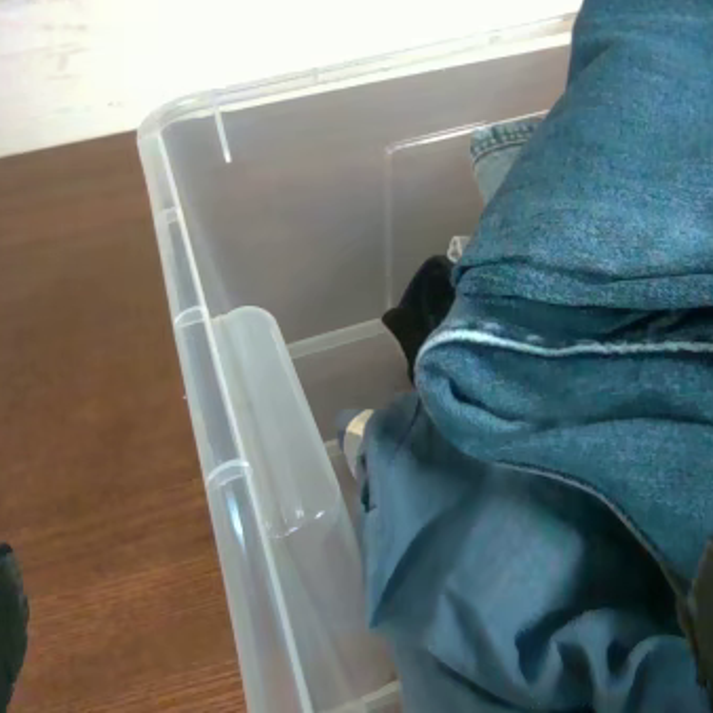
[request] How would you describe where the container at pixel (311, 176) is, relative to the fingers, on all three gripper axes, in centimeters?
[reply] It needs 2.3 cm to the left, 0.3 cm up and 22.7 cm forward.
